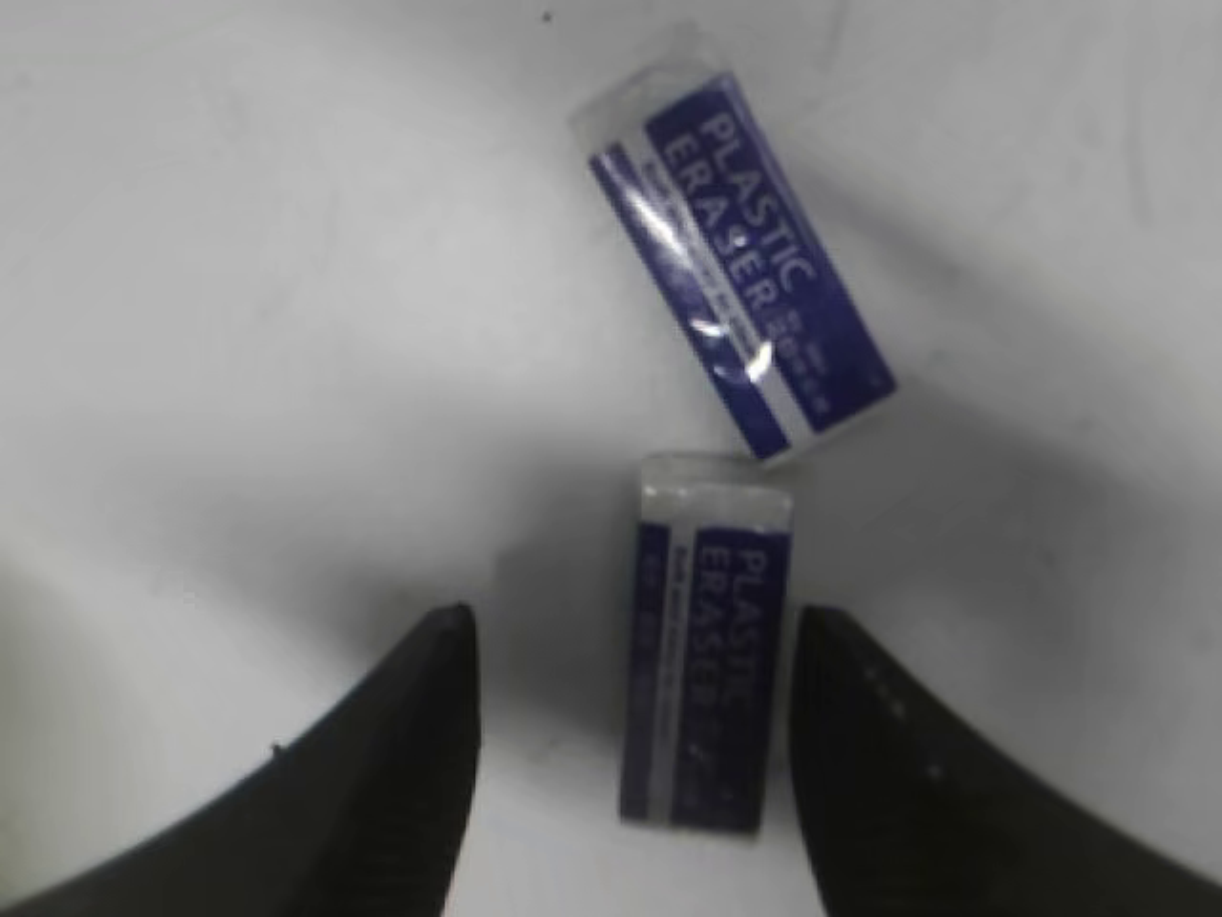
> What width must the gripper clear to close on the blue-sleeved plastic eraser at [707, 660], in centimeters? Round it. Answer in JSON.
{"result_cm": 2}
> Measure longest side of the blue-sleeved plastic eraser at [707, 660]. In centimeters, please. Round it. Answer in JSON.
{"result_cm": 5}
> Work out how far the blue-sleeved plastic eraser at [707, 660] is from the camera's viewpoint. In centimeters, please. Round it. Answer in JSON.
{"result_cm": 12}
